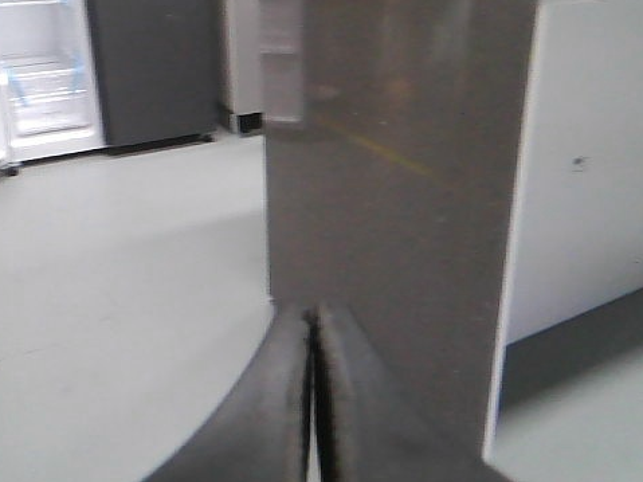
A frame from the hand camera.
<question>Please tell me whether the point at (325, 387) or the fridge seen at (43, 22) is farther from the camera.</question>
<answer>fridge seen at (43, 22)</answer>
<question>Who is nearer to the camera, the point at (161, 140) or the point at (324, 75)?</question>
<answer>point at (324, 75)</answer>
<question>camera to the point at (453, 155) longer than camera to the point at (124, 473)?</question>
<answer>Nope</answer>
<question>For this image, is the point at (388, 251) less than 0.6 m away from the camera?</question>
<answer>Nope</answer>
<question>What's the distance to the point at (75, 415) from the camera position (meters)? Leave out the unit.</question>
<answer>1.43</answer>
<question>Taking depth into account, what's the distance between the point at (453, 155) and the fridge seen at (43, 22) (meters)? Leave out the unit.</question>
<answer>2.46</answer>
